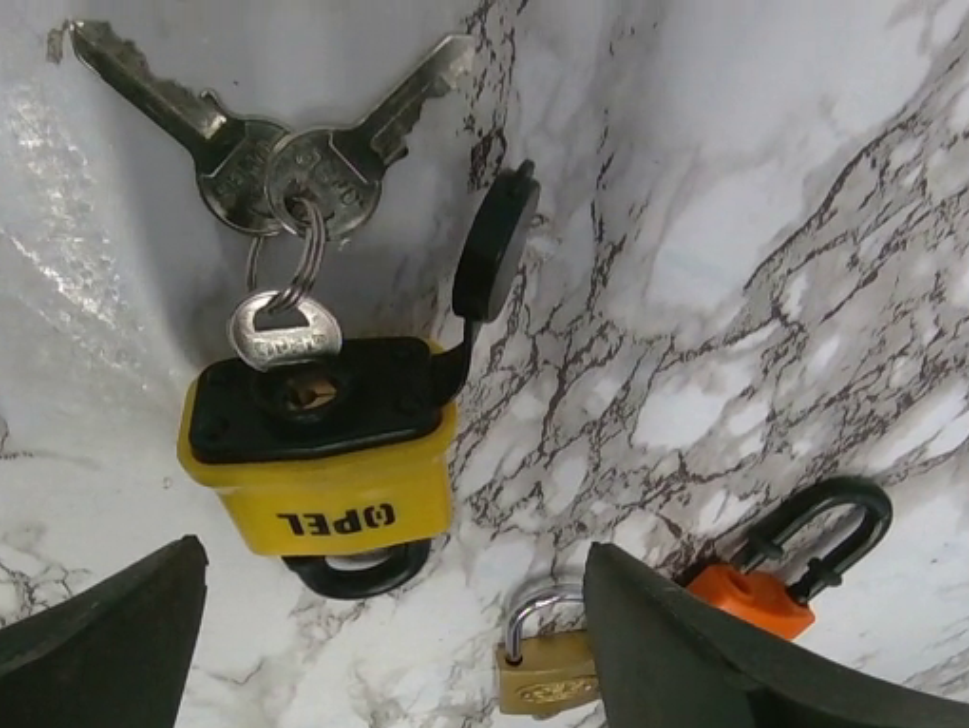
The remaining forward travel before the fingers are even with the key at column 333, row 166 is three centimetres.
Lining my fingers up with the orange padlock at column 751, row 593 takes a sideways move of ten centimetres to the right.
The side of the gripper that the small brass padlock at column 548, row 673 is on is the right.
